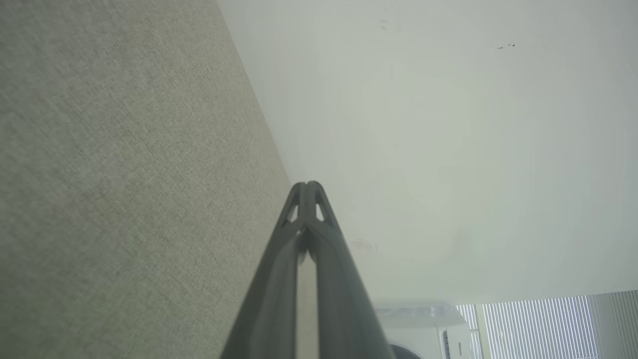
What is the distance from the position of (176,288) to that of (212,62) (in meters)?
0.215

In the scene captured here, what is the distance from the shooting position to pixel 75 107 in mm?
125

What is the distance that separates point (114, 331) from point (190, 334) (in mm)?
61

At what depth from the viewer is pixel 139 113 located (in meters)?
0.161

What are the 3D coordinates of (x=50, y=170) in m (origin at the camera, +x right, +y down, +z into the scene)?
(-0.131, 0.000, 0.112)

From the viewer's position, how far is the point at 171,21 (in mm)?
202

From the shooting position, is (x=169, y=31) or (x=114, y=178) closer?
(x=114, y=178)

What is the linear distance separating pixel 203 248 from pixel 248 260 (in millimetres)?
69

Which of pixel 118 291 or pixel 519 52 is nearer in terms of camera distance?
pixel 118 291

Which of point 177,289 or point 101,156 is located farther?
point 177,289

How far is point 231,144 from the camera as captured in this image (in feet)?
0.862

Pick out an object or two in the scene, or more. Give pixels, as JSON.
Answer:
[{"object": "white appliance", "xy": [428, 329]}]

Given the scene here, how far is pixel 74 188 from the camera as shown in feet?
0.395

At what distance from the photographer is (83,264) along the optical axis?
0.397ft

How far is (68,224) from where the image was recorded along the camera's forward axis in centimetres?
11.7

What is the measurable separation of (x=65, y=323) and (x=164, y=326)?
63 mm

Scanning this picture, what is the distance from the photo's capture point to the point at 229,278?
0.227 metres

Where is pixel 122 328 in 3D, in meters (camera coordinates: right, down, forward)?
(-0.116, 0.093, 0.136)
